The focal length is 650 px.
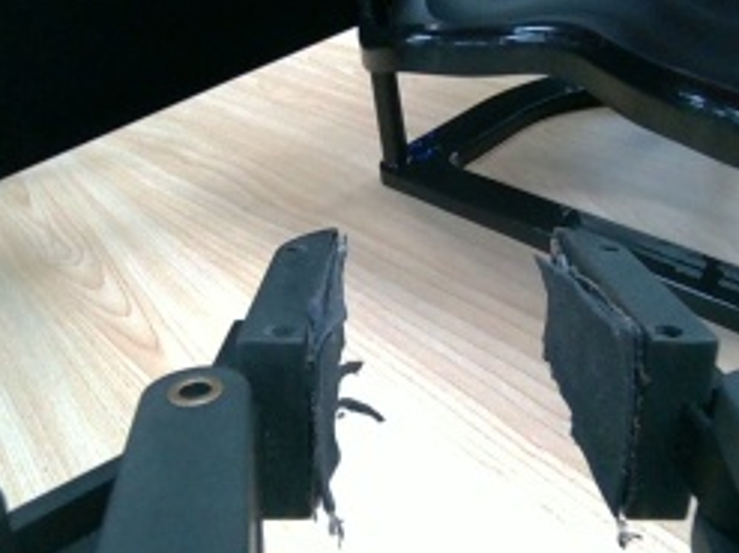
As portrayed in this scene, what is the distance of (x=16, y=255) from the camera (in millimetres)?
433

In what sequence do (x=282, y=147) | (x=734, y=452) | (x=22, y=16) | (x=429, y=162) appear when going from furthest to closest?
(x=22, y=16)
(x=282, y=147)
(x=429, y=162)
(x=734, y=452)

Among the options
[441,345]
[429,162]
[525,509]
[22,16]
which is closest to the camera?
[525,509]

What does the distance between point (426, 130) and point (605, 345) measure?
16.15 inches

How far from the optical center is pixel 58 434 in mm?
301

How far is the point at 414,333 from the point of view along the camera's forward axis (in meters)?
0.311

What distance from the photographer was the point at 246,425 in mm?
65

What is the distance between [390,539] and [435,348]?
9.4cm

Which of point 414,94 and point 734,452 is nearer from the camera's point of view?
point 734,452

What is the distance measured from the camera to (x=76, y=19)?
99.9 centimetres

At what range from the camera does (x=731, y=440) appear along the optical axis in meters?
0.066

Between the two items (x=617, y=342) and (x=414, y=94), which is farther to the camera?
(x=414, y=94)

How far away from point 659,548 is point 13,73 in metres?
1.087

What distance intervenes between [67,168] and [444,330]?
1.224ft

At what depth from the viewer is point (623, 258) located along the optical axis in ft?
0.299

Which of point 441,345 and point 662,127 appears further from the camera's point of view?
point 441,345

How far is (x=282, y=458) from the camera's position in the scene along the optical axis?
0.259 feet

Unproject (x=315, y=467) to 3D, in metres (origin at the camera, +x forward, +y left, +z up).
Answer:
(0.080, 0.006, -0.023)

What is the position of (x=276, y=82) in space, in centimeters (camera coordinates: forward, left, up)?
(60.0, 8.6, 18.1)

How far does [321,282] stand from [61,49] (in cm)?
109.4

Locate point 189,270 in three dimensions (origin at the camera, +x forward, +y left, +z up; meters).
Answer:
(0.385, 0.105, 0.004)

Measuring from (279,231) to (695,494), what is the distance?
1.129 feet

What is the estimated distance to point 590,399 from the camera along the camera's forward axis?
0.288 ft
